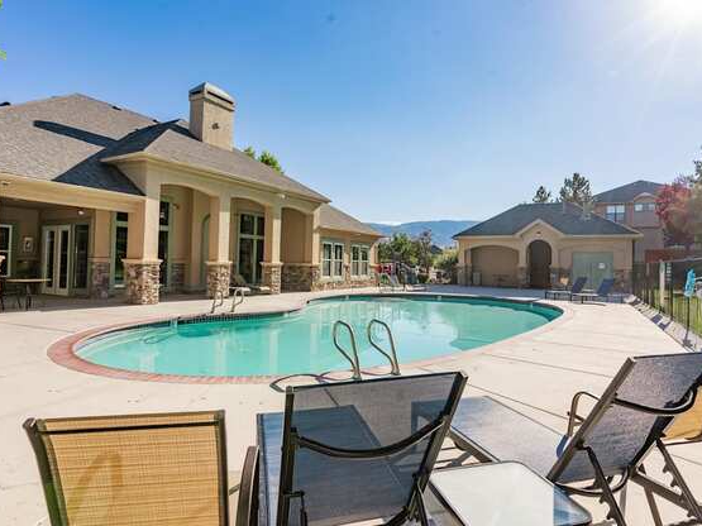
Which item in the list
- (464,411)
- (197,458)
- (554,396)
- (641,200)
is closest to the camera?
(197,458)

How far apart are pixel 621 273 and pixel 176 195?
22176mm

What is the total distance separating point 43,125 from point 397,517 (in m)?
16.2

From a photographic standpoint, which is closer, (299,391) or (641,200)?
(299,391)

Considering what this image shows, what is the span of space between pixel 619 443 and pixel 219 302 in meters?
13.4

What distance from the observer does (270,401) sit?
4.56m

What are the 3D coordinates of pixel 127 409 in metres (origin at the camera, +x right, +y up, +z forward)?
(-2.22, -1.45, 4.34)

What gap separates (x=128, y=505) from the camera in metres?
1.55

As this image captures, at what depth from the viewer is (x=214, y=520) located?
1.61 metres

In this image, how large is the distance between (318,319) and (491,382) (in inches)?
340

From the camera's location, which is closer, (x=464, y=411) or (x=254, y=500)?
(x=254, y=500)

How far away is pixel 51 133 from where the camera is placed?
13.4 metres

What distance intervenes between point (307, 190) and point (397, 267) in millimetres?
12492

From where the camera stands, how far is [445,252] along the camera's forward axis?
36964 mm

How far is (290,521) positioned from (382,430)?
1.79 feet

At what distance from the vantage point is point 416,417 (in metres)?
1.85

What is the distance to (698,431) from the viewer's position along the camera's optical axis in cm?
255

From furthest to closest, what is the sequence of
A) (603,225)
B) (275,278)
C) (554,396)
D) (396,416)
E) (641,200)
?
(641,200) > (603,225) > (275,278) > (554,396) > (396,416)

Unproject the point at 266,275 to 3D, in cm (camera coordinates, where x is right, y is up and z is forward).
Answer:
(-358, -51, 1841)

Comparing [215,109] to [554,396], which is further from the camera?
[215,109]

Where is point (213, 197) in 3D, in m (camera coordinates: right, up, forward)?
(-4.95, 2.34, 15.66)

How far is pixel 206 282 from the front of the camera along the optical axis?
661 inches
